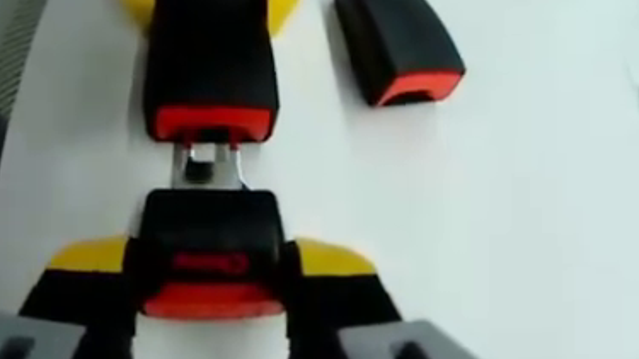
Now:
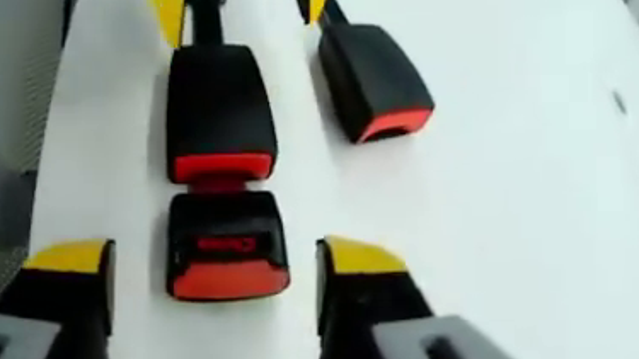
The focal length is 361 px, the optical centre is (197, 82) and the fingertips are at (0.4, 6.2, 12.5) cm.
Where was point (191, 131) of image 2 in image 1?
[180, 80]
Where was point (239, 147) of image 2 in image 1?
[235, 100]
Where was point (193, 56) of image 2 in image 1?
out of view
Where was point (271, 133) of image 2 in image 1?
[274, 90]
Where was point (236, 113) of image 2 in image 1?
[233, 65]
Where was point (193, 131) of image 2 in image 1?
[182, 80]
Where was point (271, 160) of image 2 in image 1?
[271, 121]
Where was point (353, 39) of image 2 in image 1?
out of view
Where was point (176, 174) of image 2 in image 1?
[158, 130]
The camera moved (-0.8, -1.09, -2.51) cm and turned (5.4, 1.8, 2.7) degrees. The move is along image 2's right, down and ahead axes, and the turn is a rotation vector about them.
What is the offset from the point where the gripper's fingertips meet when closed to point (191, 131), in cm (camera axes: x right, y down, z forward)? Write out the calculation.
Match in image 1: (180, 80)
Lens distortion: small
With the camera's turn undone = (180, 80) rotated by (-5.4, -1.8, -2.7) degrees = (169, 115)
Parallax in x = 169 − 191 = -22 px
Pixels from centre = 169 − 197 = -28 px
Depth = (focal length × move right − pixels from centre × move ahead) ÷ parallax = (361 × (-0.8) − (-28) × (-2.51)) ÷ (-22) = (-288.8 − 70.28) ÷ (-22) = -359.08 ÷ (-22) = 16.3 cm
Right of the camera = (x − centre x) × depth ÷ focal length = (191 − 197) × 16.3 ÷ 361 = -0.3 cm
Down from the camera = (y − centre y) × depth ÷ focal length = (131 − 82) × 16.3 ÷ 361 = 2.2 cm
Offset = (right, down, depth) − fingertips = (-0.3, 2.2, 16.3) − (0.4, 6.2, 12.5) = (-0.7, -4.0, 3.8) cm
Between the fingers? no
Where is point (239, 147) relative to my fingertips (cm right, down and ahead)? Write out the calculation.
Match in image 1: (235, 100)
Lens distortion: small
With the camera's turn undone = (235, 100) rotated by (-5.4, -1.8, -2.7) degrees = (225, 133)
Parallax in x = 225 − 239 = -14 px
Pixels from centre = 225 − 197 = 28 px
Depth = (focal length × move right − pixels from centre × move ahead) ÷ parallax = (361 × (-0.8) − 28 × (-2.51)) ÷ (-14) = (-288.8 − (-70.28)) ÷ (-14) = -218.52 ÷ (-14) = 15.6 cm
Right of the camera = (x − centre x) × depth ÷ focal length = (239 − 197) × 15.6 ÷ 361 = 1.8 cm
Down from the camera = (y − centre y) × depth ÷ focal length = (147 − 82) × 15.6 ÷ 361 = 2.8 cm
Offset = (right, down, depth) − fingertips = (1.8, 2.8, 15.6) − (0.4, 6.2, 12.5) = (1.4, -3.4, 3.1) cm
Between the fingers? no
